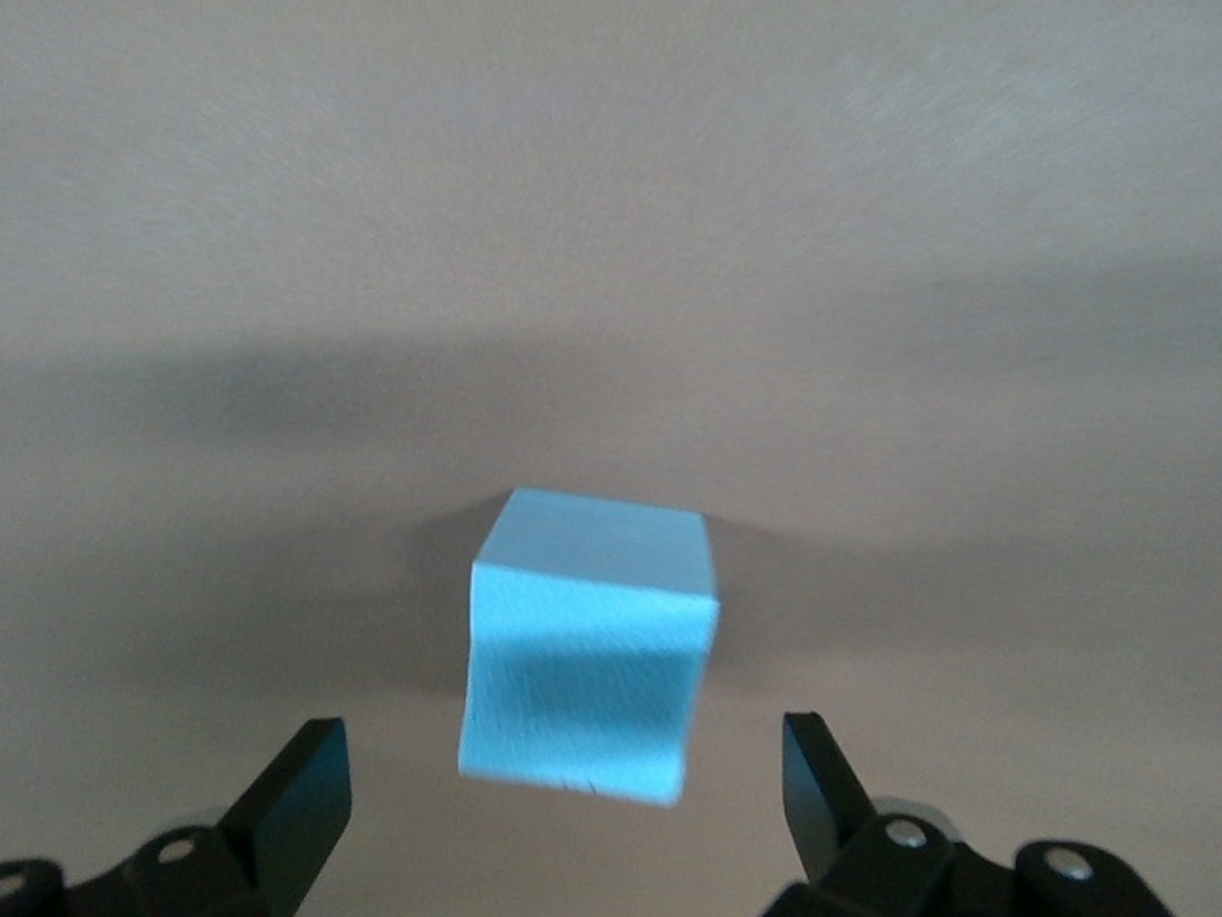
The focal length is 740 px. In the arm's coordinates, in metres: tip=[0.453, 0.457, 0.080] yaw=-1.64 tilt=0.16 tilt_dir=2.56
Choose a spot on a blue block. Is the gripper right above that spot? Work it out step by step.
Blue block: pixel (587, 650)
Where the gripper would land: (571, 710)
Gap right in the image ≈ 0.004 m
Gap up in the image ≈ 0.016 m
Image right, in the arm's axes = (cos(yaw), sin(yaw)) = (cos(-1.64), sin(-1.64)) = (-0.069, -0.998)
Image up, in the arm's axes = (-sin(yaw), cos(yaw)) = (0.998, -0.069)
Move = gap right * image right + gap up * image up = 0.004 * (-0.069, -0.998) + 0.016 * (0.998, -0.069) = (0.016, -0.005) m
Goal = tip + move = (0.453, 0.457) + (0.016, -0.005) = (0.469, 0.452) m
Length of the move = sqrt(0.016^2 + (-0.005)^2) = 0.017 m
Lined up (within 0.02 m)? 0.017 < 0.02, so yes
